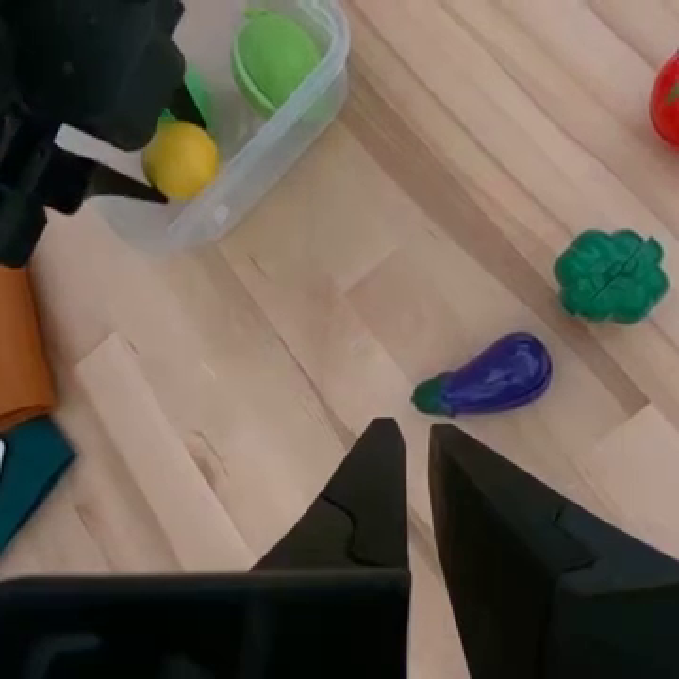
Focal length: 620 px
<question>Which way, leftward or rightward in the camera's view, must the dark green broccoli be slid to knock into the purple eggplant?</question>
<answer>Leftward</answer>
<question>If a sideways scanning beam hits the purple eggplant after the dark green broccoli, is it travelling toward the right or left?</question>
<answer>Left</answer>
